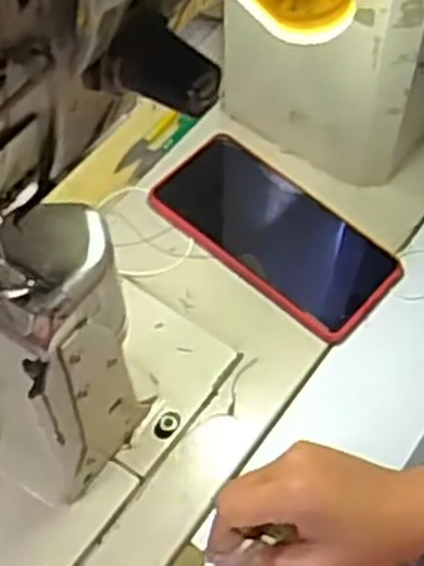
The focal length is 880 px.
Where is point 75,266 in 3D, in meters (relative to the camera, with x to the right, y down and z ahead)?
(-0.058, -0.007, 0.388)

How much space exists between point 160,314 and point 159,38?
315 mm

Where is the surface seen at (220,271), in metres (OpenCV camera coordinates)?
(0.006, -0.008, 0.581)

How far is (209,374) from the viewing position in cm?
54.0

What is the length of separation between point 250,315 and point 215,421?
7.8 cm

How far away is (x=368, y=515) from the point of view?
436 millimetres

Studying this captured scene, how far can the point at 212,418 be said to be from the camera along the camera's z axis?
1.717 ft

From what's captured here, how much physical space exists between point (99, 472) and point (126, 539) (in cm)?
4.0

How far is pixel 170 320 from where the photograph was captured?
1.835 feet

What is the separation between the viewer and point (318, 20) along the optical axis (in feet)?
1.01

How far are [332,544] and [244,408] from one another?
118 millimetres

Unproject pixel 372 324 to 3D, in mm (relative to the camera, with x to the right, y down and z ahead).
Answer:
(104, 27, 559)

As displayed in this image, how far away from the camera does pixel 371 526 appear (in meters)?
0.44

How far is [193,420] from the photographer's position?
20.58 inches

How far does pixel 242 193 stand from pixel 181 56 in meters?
0.65

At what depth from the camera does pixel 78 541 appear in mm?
489

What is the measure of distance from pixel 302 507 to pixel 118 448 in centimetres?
12.7

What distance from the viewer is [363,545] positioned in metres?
0.44
